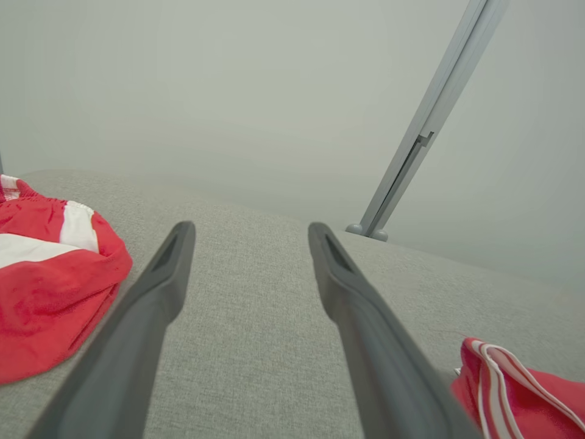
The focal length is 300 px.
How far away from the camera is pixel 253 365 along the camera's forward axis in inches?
8.98

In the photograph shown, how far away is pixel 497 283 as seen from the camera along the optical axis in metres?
0.48

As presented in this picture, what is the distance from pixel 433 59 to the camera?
60.2cm

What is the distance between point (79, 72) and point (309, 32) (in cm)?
51.1

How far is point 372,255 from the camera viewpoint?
16.89 inches

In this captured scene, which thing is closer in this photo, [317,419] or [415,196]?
[317,419]

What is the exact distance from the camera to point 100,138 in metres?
0.68

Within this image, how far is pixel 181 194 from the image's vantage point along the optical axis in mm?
427

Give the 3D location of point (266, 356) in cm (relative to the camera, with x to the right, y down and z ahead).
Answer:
(-2.0, 10.8, 23.8)

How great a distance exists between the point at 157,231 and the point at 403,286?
0.981 feet

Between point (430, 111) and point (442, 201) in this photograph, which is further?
point (442, 201)

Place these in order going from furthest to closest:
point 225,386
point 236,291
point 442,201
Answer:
point 442,201 → point 236,291 → point 225,386

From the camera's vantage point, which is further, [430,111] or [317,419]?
[430,111]

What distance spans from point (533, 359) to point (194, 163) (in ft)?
2.25

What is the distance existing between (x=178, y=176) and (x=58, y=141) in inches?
12.55

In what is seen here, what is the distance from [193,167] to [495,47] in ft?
2.24

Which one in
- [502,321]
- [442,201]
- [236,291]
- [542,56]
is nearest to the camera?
[236,291]

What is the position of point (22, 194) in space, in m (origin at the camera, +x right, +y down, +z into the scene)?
(-0.289, -0.026, 0.286)

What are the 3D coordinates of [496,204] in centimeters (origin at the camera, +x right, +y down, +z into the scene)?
(49.4, -3.7, 76.2)

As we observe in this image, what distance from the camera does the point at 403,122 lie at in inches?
26.24

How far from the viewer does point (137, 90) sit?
625 millimetres

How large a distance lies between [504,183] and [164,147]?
2.655 feet

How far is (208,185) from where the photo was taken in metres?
0.74
